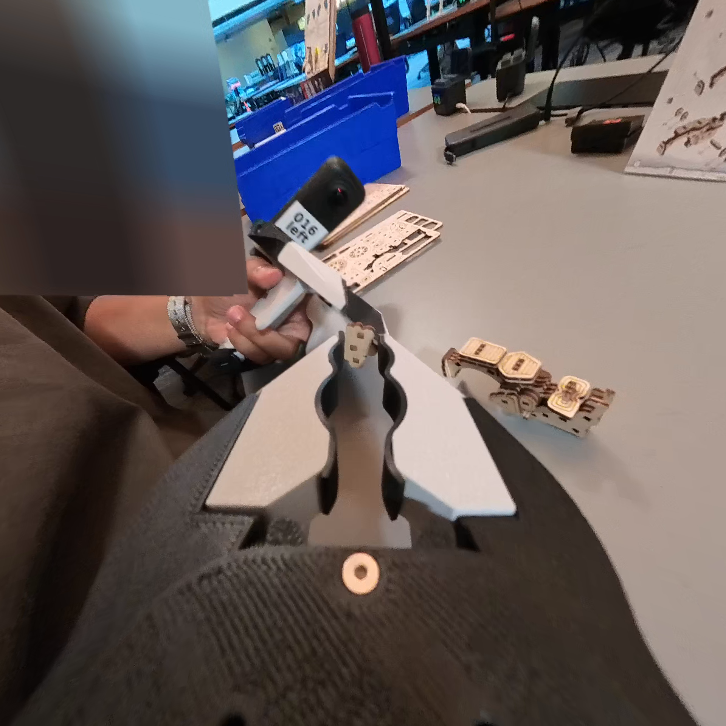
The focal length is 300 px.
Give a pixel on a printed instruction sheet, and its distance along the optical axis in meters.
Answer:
(687,98), 0.255 meters

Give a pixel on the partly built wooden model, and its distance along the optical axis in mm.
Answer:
[526,385], 165 mm

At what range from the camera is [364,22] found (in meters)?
0.83

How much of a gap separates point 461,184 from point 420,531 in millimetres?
462

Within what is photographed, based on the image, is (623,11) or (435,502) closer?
(435,502)

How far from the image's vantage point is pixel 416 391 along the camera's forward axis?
9.7 cm

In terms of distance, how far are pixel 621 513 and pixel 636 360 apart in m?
0.09

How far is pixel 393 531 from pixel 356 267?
28.1 centimetres

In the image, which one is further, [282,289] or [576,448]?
[282,289]

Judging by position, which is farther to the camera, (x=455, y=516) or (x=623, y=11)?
(x=623, y=11)

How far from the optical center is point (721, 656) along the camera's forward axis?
105mm

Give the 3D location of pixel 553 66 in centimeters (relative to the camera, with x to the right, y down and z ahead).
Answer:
(113.6, -176.4, 181.4)

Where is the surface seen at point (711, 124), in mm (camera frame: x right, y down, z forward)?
(283, -193, 247)

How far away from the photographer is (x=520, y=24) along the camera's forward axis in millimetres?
1645

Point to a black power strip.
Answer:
[491,125]

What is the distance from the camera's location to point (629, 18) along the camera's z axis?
1.31 metres

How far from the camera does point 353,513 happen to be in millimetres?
181

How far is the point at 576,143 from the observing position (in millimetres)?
354

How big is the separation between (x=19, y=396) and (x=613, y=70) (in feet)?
2.71

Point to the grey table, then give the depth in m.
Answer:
(550, 275), 0.250 m

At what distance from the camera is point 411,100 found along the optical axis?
856 millimetres
